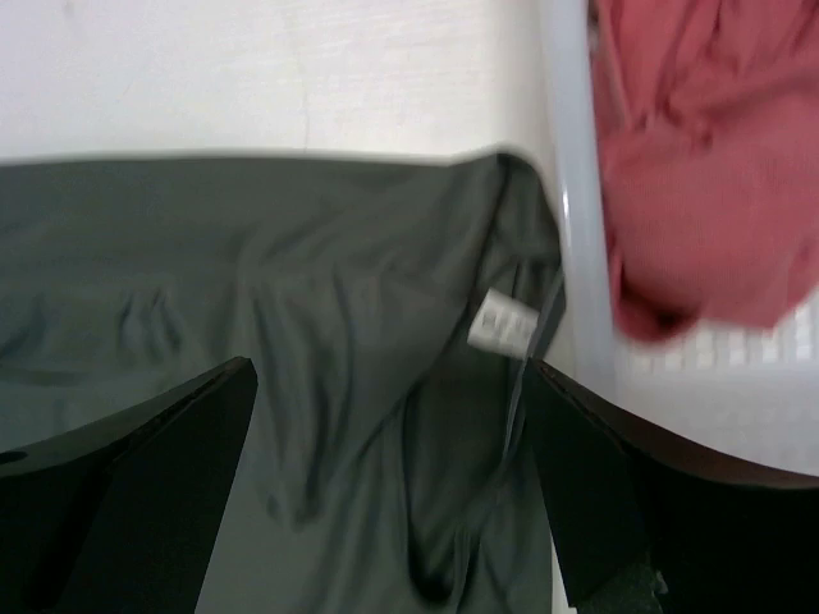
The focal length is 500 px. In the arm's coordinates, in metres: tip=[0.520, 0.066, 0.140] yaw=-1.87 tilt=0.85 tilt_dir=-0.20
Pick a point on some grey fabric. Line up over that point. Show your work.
Grey fabric: at (342, 274)
Spot straight below the gripper: (425, 336)
Gap right in the image: about -0.047 m
Gap up in the image: about 0.034 m
Image right, in the arm's axes = (cos(yaw), sin(yaw)) = (cos(-1.87), sin(-1.87)) = (-0.295, -0.956)
Image up, in the arm's axes = (-sin(yaw), cos(yaw)) = (0.956, -0.295)
Move = gap right * image right + gap up * image up = -0.047 * (-0.295, -0.956) + 0.034 * (0.956, -0.295) = (0.046, 0.035) m
Target = tip + move = (0.520, 0.066) + (0.046, 0.035) = (0.566, 0.101) m
Length of the move = sqrt(0.046^2 + 0.035^2) = 0.058 m
Lined up to begin with (within 0.02 m)? 0.058 >= 0.02, so no
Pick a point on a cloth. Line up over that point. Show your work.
Cloth: at (707, 83)
Spot straight below the gripper: (425, 336)
Gap right in the image: about 0.120 m
Gap up in the image: about 0.109 m
Image right, in the arm's axes = (cos(yaw), sin(yaw)) = (cos(-1.87), sin(-1.87)) = (-0.295, -0.956)
Image up, in the arm's axes = (-sin(yaw), cos(yaw)) = (0.956, -0.295)
Move = gap right * image right + gap up * image up = 0.120 * (-0.295, -0.956) + 0.109 * (0.956, -0.295) = (0.069, -0.147) m
Target = tip + move = (0.520, 0.066) + (0.069, -0.147) = (0.589, -0.081) m
Length of the move = sqrt(0.069^2 + (-0.147)^2) = 0.162 m
Lined up to begin with (within 0.02 m)? 0.162 >= 0.02, so no
